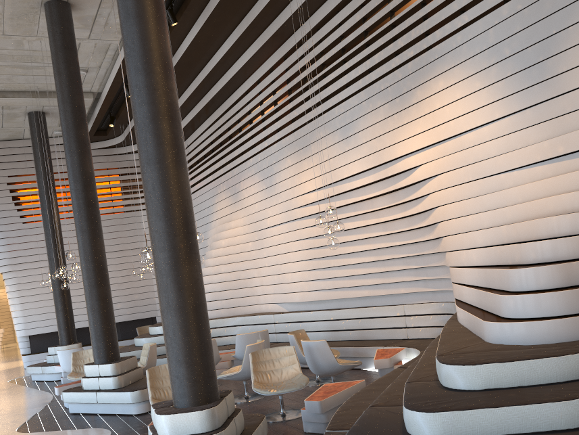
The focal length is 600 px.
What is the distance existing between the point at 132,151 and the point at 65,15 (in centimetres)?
821

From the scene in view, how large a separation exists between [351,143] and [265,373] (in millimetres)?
3478

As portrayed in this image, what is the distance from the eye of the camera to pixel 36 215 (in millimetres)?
17577

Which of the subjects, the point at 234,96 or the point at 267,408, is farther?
the point at 234,96

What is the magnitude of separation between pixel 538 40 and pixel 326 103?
3.84 m

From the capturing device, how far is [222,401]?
4.66 m

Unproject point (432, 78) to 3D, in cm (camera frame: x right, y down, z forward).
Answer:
(163, -157, 694)

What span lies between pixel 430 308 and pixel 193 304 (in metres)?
4.88

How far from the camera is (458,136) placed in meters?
6.66

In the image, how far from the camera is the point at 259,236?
38.4 feet

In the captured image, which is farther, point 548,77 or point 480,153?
point 480,153

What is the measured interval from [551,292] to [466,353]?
73cm

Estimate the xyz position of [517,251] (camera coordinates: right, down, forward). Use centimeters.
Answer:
(187, 28, 488)

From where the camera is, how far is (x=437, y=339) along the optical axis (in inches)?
242

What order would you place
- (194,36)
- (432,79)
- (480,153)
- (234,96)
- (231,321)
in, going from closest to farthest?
1. (480,153)
2. (432,79)
3. (194,36)
4. (231,321)
5. (234,96)

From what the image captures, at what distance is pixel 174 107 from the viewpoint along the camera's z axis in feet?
16.0

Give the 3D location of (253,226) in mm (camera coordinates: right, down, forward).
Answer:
(-711, 194, 11875)

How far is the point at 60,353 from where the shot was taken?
11.4m

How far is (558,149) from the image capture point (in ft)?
17.8

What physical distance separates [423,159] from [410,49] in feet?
4.29

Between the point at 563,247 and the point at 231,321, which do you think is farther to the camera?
the point at 231,321

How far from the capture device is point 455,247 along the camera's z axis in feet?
21.8

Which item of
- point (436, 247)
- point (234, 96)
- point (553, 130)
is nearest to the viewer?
point (553, 130)
